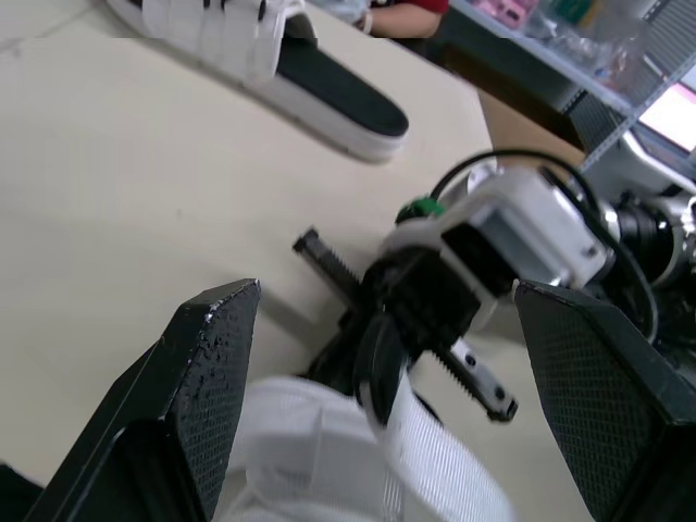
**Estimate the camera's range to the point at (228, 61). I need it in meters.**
About 0.321 m.

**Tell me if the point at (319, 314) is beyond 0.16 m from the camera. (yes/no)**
Yes.

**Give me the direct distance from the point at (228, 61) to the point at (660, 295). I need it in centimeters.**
About 36.9 cm.

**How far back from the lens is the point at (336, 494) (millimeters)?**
About 118 mm.

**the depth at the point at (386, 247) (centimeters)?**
About 21.5 cm.

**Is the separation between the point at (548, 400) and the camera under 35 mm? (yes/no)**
No.

